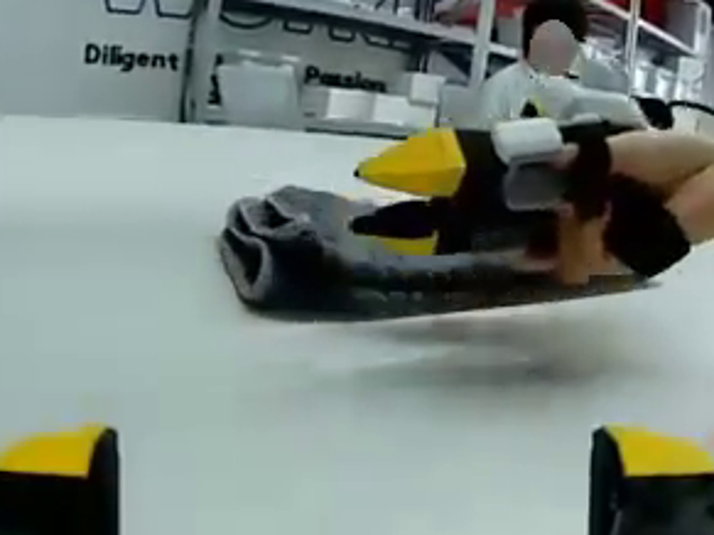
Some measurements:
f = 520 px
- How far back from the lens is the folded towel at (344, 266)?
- 30.0 cm
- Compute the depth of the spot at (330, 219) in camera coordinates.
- 38.7 cm
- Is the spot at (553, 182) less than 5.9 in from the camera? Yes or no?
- no
